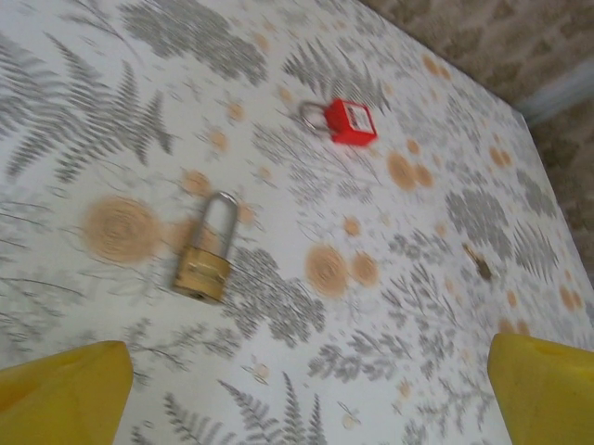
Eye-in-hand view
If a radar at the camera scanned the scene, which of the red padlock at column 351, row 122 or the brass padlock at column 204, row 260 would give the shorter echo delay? the brass padlock
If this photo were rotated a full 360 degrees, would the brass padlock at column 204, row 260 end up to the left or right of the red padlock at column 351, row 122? left
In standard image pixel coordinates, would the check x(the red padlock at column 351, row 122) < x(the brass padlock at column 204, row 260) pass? no
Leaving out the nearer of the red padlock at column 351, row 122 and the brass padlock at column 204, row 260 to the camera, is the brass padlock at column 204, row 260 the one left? no
